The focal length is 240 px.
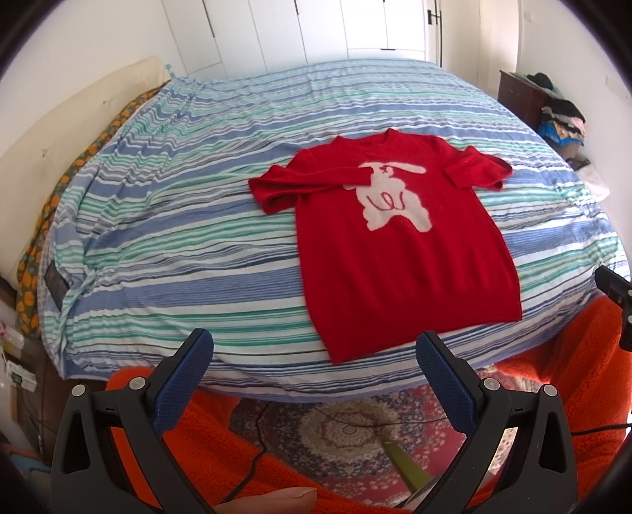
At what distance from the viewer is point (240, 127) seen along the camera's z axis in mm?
708

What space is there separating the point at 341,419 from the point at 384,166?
2.209 feet

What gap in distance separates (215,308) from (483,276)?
15.23 inches

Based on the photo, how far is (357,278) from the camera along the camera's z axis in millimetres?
317

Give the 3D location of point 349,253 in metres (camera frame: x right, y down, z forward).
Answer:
(0.051, -0.012, 0.342)

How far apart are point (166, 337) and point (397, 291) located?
13.41 inches

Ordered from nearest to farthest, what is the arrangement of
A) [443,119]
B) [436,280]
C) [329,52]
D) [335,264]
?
[436,280] → [335,264] → [443,119] → [329,52]

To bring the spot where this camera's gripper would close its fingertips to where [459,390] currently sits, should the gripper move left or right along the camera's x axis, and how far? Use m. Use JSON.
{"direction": "right", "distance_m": 0.051}

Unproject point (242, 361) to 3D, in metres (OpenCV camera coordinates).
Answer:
(-0.091, 0.128, 0.285)

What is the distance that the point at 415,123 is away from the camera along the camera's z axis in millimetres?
552

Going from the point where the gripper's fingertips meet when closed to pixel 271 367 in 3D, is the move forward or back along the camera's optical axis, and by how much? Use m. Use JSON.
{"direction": "forward", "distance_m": 0.150}

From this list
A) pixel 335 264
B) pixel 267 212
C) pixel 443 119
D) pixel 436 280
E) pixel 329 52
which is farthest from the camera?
pixel 329 52

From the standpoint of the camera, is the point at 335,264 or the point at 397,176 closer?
the point at 335,264

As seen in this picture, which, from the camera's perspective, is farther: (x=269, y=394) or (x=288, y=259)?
(x=288, y=259)

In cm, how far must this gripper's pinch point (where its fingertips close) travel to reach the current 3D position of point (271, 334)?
18.9

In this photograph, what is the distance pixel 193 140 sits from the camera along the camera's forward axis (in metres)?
0.72

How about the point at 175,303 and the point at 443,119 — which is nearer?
the point at 175,303

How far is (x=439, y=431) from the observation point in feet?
1.70

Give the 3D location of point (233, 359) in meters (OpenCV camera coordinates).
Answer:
(-0.104, 0.127, 0.286)

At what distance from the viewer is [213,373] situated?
0.944ft

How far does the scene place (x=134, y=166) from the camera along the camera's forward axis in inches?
23.50

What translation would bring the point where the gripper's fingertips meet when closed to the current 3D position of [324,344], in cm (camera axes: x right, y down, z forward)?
(1.4, 6.5, 15.2)

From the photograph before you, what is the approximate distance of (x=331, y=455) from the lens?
53.6 cm

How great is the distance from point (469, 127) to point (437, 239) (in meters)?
0.50

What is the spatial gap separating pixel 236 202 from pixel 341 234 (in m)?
0.24

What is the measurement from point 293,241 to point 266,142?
36.1 centimetres

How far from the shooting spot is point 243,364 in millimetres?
282
